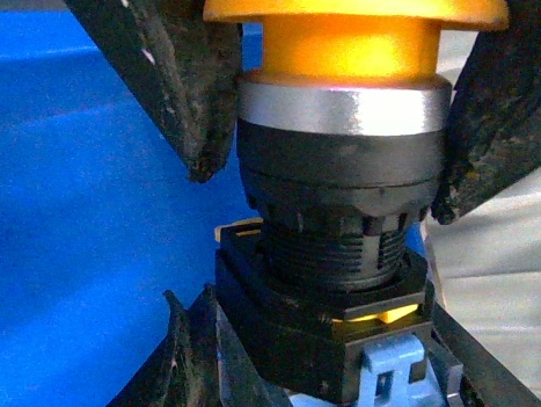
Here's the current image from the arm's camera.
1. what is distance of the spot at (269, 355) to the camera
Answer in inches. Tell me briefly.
In camera coordinates, the spot at (269, 355) has a depth of 3 in.
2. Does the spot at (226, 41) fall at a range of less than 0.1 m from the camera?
yes
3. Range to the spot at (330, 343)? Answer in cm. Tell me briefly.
Looking through the camera, the spot at (330, 343) is about 6 cm away.
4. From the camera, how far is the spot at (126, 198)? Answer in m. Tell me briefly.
From where the picture was taken, the spot at (126, 198) is about 0.39 m away.
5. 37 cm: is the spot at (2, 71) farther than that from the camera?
no
